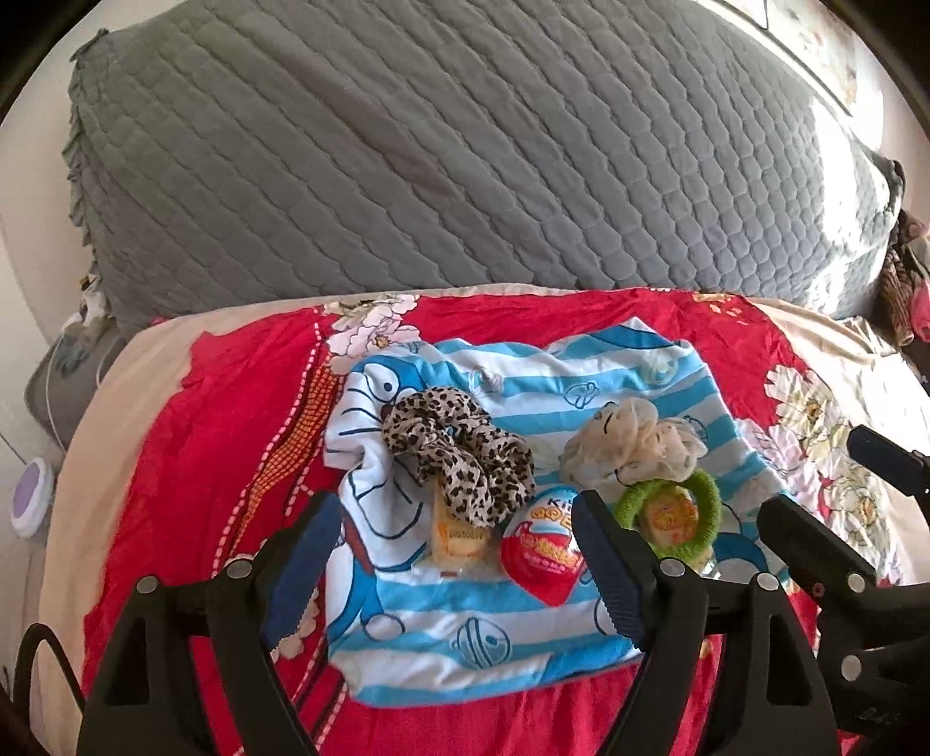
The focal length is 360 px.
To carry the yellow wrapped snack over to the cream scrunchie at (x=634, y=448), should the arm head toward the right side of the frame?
Yes
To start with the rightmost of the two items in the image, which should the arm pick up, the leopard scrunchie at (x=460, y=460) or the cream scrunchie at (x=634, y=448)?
The cream scrunchie
